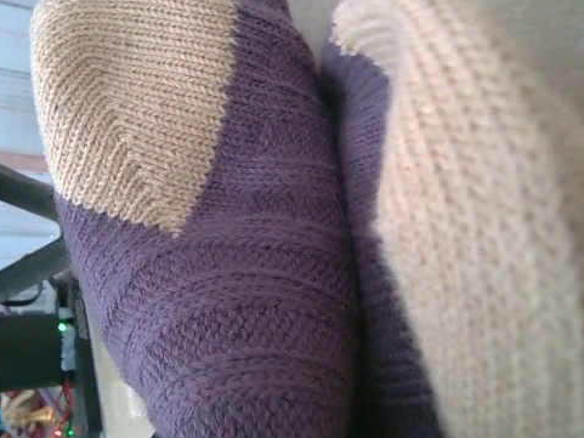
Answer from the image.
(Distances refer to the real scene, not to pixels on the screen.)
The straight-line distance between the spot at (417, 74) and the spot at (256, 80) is 30 mm.
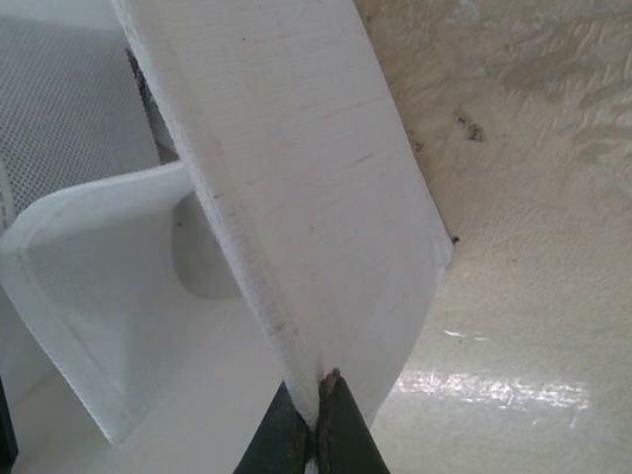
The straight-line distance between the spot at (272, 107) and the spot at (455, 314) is 107 mm.
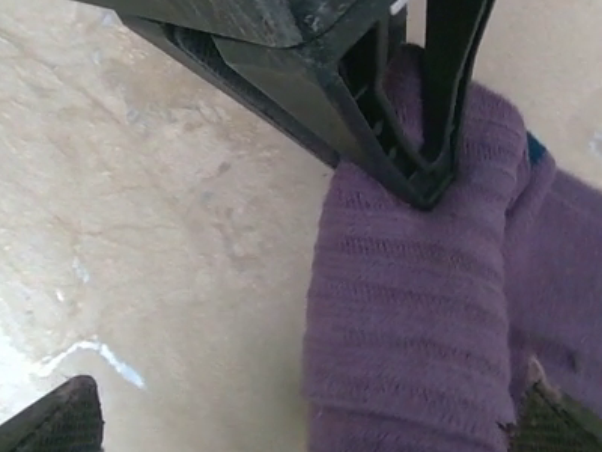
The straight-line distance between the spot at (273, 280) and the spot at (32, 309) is 63 mm.
